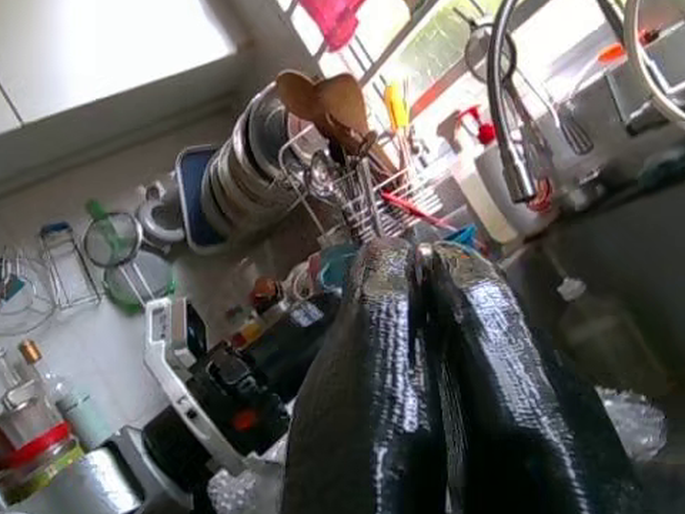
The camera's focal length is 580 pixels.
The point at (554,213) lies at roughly seventy-three centimetres from the camera.
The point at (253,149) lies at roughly ninety-five centimetres from the camera.
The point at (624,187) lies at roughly sixty-three centimetres from the camera.
